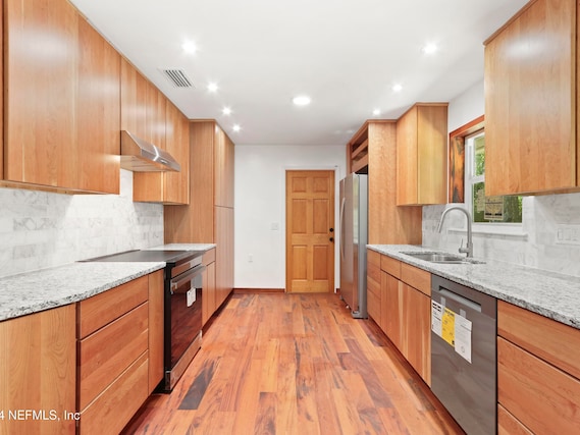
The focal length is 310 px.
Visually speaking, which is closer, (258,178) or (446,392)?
(446,392)

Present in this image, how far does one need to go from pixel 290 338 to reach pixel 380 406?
4.25ft

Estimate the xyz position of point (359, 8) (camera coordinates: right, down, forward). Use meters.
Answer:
(0.39, -1.16, 1.73)

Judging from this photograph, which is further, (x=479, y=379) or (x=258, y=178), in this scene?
(x=258, y=178)

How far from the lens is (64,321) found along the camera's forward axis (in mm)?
1289

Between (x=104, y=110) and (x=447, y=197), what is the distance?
311cm

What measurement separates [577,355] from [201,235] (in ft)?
11.2

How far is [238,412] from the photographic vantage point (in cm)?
200

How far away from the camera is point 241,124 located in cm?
399

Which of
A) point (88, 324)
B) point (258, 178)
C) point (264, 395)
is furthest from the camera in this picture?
point (258, 178)

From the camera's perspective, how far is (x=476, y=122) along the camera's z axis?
270 cm

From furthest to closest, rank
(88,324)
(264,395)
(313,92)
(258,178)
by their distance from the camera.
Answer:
1. (258,178)
2. (313,92)
3. (264,395)
4. (88,324)

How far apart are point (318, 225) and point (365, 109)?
2.21 metres

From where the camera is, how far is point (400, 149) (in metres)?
3.61

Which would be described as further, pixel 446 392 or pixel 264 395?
pixel 264 395

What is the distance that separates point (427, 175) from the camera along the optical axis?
3.24m

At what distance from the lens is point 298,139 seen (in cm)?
469

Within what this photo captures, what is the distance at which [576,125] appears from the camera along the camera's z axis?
1379mm

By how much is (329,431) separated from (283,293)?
3216 millimetres

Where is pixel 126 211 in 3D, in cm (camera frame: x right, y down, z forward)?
(-152, -6, 294)

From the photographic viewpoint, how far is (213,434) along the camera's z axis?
5.90 ft

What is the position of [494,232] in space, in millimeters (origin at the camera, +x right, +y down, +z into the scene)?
(1580, 117, 2392)

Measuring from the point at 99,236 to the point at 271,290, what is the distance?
9.81 ft
